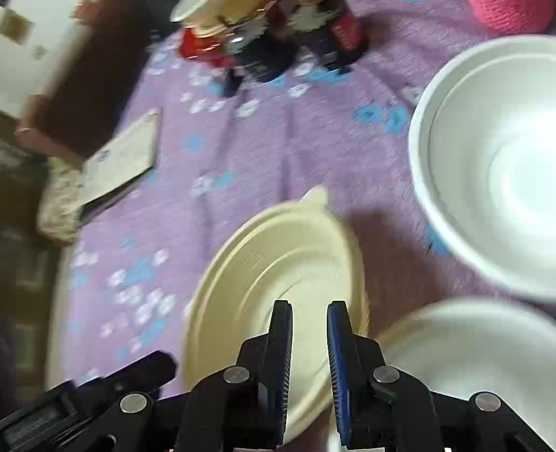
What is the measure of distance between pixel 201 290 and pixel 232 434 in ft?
0.59

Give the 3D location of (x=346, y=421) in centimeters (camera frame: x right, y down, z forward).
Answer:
(1.5, 4.6, 6.8)

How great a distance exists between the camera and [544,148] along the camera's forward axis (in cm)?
15.9

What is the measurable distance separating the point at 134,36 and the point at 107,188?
1.37 m

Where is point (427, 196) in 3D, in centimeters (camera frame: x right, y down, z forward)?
(7.1, -1.4, 14.8)

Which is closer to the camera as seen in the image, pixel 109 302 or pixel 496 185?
pixel 496 185

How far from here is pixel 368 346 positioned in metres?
0.09

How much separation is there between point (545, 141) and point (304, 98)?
0.21 metres

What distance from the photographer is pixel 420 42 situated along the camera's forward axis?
24.1cm

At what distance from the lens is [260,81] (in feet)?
1.14

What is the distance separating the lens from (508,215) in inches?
6.50

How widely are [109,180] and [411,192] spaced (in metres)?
0.45

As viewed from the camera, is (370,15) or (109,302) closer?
(370,15)

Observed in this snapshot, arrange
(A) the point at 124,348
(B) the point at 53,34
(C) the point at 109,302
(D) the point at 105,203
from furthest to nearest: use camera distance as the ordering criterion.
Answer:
(B) the point at 53,34
(D) the point at 105,203
(C) the point at 109,302
(A) the point at 124,348

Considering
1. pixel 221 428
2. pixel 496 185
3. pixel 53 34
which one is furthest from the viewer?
pixel 53 34

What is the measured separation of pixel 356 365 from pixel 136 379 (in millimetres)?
126

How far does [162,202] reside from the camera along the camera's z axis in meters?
0.38

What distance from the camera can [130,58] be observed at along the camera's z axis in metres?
1.39

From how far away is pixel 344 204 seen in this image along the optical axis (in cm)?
23.7

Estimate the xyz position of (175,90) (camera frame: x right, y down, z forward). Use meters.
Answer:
(-0.165, -0.212, 0.482)

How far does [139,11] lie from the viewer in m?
1.35

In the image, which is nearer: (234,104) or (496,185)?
(496,185)

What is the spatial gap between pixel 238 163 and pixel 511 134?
0.787ft
